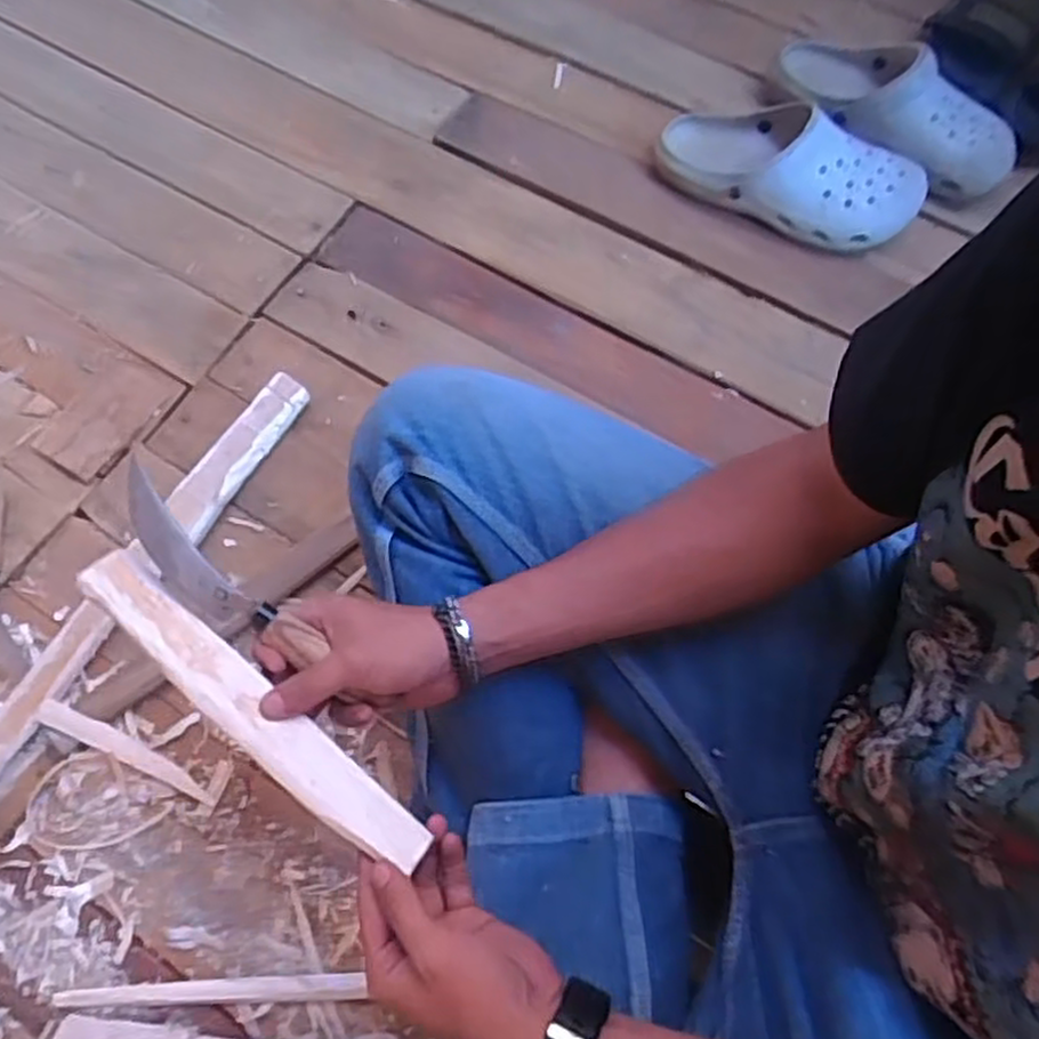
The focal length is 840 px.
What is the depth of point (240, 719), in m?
0.481
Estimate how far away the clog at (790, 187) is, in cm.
87.0
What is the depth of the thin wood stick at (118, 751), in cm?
67.8
